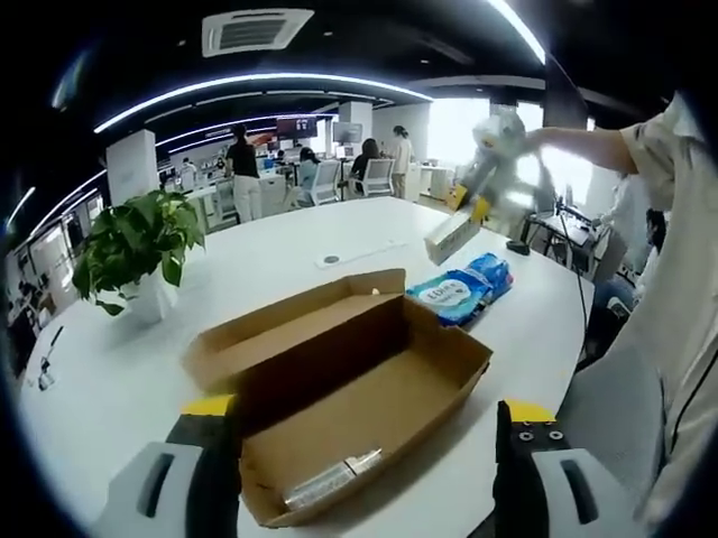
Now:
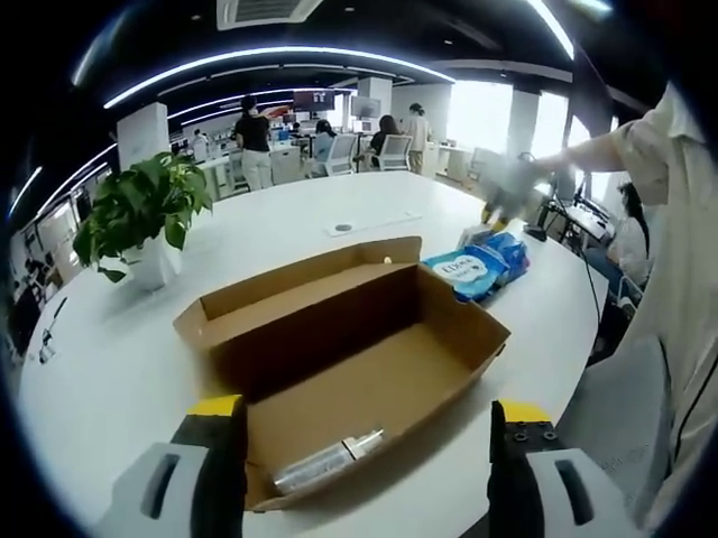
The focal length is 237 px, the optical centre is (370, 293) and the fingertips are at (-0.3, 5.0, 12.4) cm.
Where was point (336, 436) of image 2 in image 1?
[339, 457]
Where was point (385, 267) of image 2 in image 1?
[373, 298]
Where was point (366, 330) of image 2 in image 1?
[359, 358]
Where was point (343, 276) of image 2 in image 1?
[335, 308]
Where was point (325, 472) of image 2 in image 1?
[331, 489]
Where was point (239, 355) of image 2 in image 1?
[243, 388]
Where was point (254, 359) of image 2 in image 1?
[257, 391]
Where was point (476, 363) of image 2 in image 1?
[463, 381]
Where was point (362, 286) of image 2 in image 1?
[353, 319]
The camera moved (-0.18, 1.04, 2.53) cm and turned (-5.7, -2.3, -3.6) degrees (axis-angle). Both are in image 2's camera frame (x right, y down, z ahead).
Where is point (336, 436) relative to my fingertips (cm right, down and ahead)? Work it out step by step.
Match in image 1: (339, 457)
Lens distortion: too large to triangulate
Estimated depth ≈ 21.5 cm
Right of the camera ≈ -3.6 cm
Down from the camera ≈ 15.1 cm
From the fingertips = (right, down, depth) − fingertips = (-3.6, 15.1, 21.5) − (-0.3, 5.0, 12.4) = (-3.3, 10.1, 9.1) cm
Between the fingers? no
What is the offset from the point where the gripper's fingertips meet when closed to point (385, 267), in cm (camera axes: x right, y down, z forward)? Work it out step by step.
Match in image 1: (373, 298)
Lens distortion: small
Corrected for the turn = (373, 298) rotated by (5.7, 2.3, 3.6) degrees = (383, 275)
Shift in y = 275 − 267 = 8 px, too small to triangulate
Estimated depth ≈ 33.3 cm
Right of the camera = (x − centre x) × depth ÷ focal length = (385 − 370) × 33.3 ÷ 237 = 2.1 cm
Down from the camera = (y − centre y) × depth ÷ focal length = (267 − 293) × 33.3 ÷ 237 = -3.7 cm
From the fingertips = (right, down, depth) − fingertips = (2.1, -3.7, 33.3) − (-0.3, 5.0, 12.4) = (2.4, -8.7, 20.9) cm
Between the fingers? no
